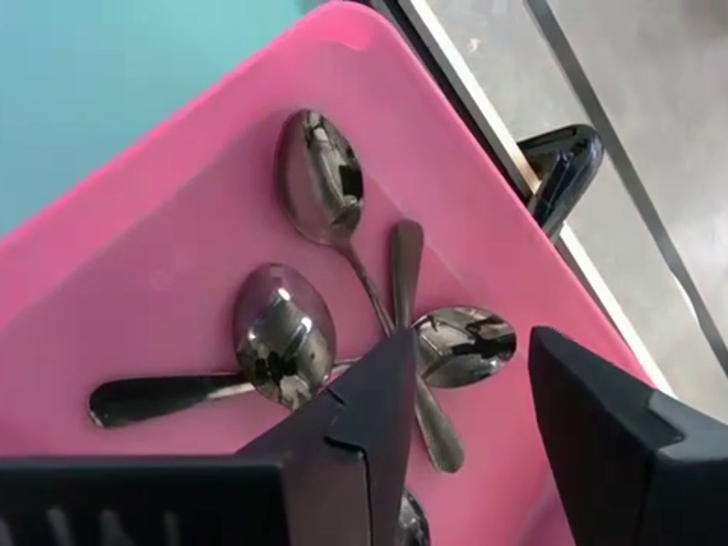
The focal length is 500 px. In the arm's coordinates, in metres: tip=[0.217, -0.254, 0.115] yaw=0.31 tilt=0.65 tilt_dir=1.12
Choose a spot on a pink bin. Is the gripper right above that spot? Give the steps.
Pink bin: pixel (152, 213)
Going straight down, the gripper lands at: (335, 339)
Error right in the picture ≈ -0.070 m
Error up in the picture ≈ 0.047 m
Picture right, in the arm's axes = (cos(yaw), sin(yaw)) = (cos(0.31), sin(0.31)) = (0.952, 0.305)
Picture up, in the arm's axes = (-sin(yaw), cos(yaw)) = (-0.305, 0.952)
Move = error right × picture right + error up × picture up = -0.070 × (0.952, 0.305) + 0.047 × (-0.305, 0.952) = (-0.081, 0.023) m
New position = tip + move = (0.217, -0.254) + (-0.081, 0.023) = (0.136, -0.231) m
Length of the move = √((-0.081)² + 0.023²) = 0.084 m
Lined up (within 0.02 m)? 0.084 ≥ 0.02, so no
